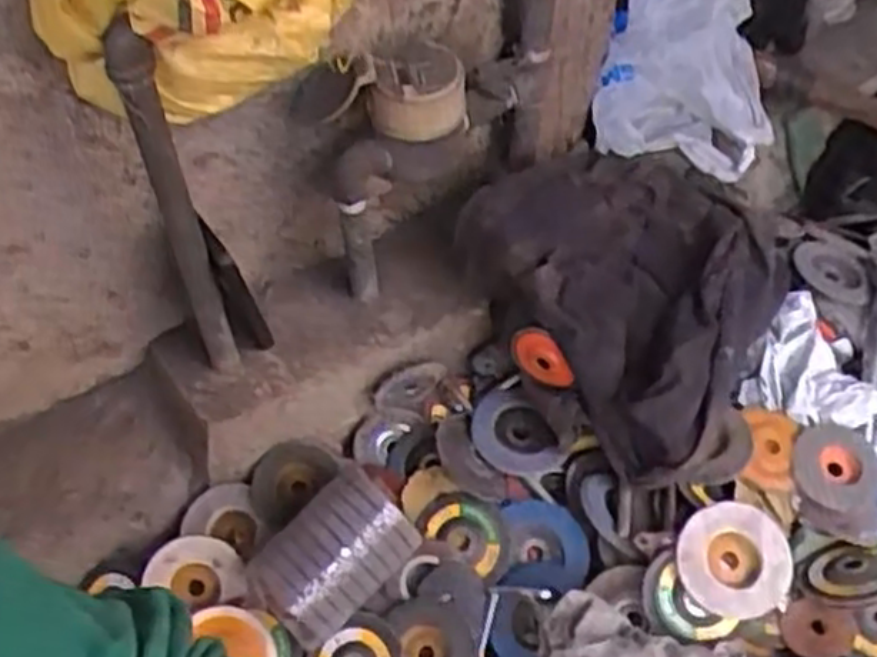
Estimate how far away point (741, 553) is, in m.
0.900
